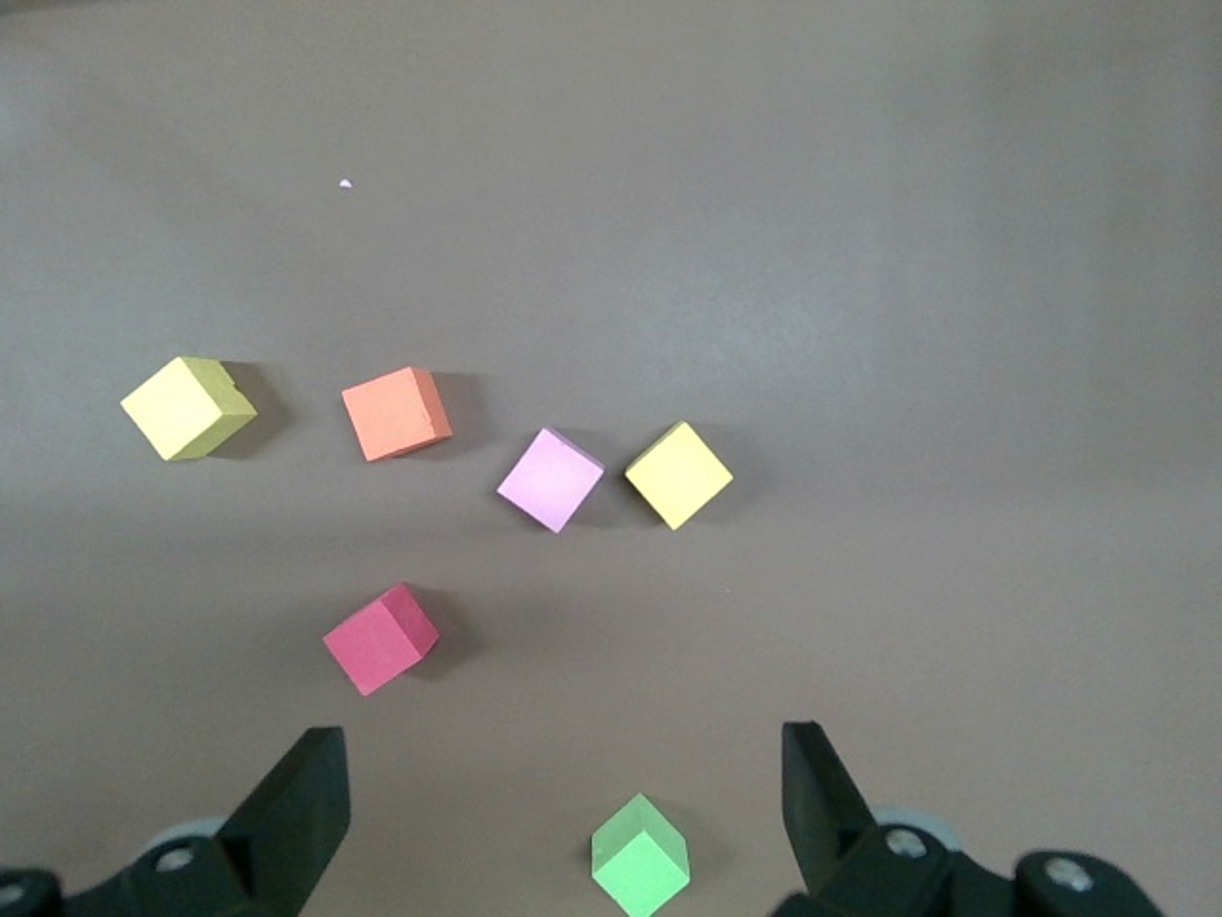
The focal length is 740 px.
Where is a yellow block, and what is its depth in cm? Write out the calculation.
Pixel: (188, 409)
Opposite edges: (149, 439), (229, 376)
Size in pixels = sqrt((229 - 149)^2 + (439 - 376)^2) = 102 px
True size ≈ 7.9 cm
Distance = focal length * true size / size in pixels = 740 * 7.9 / 102 = 57.3 cm
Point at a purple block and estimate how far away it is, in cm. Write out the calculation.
Pixel: (548, 482)
Opposite edges: (527, 513), (574, 446)
Size in pixels = sqrt((574 - 527)^2 + (513 - 446)^2) = 82 px
True size ≈ 6.6 cm
Distance = focal length * true size / size in pixels = 740 * 6.6 / 82 = 59.6 cm
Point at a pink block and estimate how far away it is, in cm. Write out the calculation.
Pixel: (388, 635)
Opposite edges: (342, 668), (423, 611)
Size in pixels = sqrt((423 - 342)^2 + (668 - 611)^2) = 99 px
True size ≈ 7.8 cm
Distance = focal length * true size / size in pixels = 740 * 7.8 / 99 = 58.3 cm
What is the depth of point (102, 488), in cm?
65.4
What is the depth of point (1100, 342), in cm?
62.4
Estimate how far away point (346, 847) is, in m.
0.677
